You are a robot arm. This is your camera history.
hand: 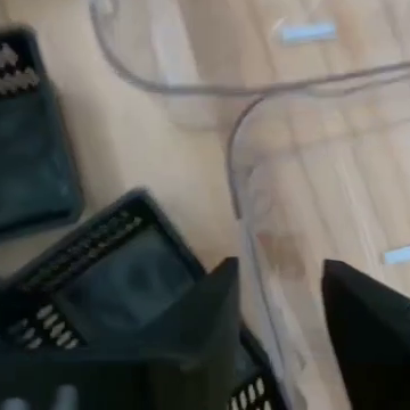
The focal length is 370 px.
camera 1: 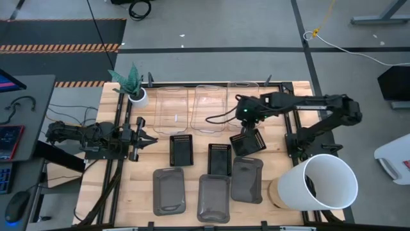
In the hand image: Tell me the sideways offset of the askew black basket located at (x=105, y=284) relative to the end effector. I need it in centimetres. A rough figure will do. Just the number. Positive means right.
-11
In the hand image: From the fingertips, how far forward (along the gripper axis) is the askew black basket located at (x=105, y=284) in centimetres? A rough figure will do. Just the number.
12
